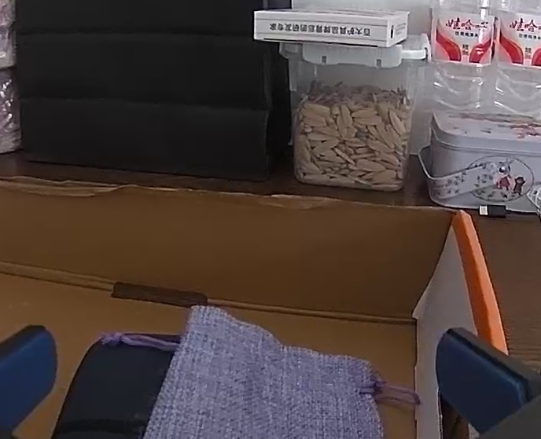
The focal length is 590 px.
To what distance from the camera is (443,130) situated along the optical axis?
449 millimetres

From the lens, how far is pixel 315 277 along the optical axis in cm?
31.3

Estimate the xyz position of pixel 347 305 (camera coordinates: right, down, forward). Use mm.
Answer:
(42, 47, 316)

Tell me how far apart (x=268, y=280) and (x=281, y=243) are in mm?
25

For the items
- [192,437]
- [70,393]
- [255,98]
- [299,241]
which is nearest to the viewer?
[192,437]

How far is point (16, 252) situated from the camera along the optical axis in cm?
35.0

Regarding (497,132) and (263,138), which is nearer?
(497,132)

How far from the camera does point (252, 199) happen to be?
0.991ft

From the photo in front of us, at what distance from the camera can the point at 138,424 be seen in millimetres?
203

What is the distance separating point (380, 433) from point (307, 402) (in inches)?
1.34

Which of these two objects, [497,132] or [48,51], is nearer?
[497,132]

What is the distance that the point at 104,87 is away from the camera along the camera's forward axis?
51.4 cm

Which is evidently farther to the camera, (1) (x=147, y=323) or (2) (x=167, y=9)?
(2) (x=167, y=9)

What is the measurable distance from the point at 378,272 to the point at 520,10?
32.1cm

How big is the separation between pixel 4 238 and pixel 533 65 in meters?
0.454

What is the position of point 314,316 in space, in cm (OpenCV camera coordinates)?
(2.4, 5.4, 32.1)

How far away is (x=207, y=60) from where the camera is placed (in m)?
0.480

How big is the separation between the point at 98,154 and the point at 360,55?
26.4 cm

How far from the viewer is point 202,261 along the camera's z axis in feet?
1.061

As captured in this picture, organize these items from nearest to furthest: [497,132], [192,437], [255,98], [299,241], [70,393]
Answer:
1. [192,437]
2. [70,393]
3. [299,241]
4. [497,132]
5. [255,98]

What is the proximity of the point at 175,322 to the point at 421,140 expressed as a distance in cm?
30.6

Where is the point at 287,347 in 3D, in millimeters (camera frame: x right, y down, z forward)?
(8, 60, 271)

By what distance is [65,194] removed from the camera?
0.323m
